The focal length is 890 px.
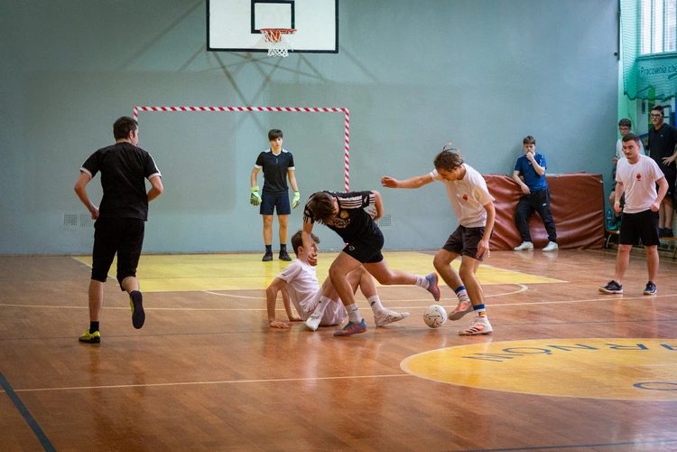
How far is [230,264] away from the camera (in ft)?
47.9

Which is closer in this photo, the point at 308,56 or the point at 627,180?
the point at 627,180

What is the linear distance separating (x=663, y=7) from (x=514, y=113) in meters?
3.59

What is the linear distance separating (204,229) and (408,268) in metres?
4.54

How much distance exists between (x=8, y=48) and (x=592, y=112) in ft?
38.2

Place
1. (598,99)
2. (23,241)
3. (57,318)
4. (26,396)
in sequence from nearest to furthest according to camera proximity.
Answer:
(26,396) < (57,318) < (23,241) < (598,99)

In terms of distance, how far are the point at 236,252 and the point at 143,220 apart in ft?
30.7

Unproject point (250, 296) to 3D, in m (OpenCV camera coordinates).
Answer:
(-1.05, 0.83, 10.58)

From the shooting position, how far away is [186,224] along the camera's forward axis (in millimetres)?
16734

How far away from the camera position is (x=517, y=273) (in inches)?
518

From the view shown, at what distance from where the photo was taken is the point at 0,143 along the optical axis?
15852 mm

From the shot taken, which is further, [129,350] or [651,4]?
[651,4]

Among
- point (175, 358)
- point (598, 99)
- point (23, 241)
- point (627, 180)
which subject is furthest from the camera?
point (598, 99)

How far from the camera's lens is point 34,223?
16031 mm

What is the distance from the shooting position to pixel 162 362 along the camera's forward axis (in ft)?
22.0

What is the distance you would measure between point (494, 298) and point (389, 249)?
7.33 m

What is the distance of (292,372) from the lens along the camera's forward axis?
632 cm

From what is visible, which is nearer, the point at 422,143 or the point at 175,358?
the point at 175,358

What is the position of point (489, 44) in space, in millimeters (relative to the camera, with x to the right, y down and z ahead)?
(3075, -3681, 18094)

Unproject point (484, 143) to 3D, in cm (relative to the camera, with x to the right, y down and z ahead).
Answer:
(297, -168, 1814)

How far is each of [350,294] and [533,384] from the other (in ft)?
7.55

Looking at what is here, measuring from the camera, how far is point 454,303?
9984mm

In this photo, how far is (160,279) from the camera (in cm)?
1228
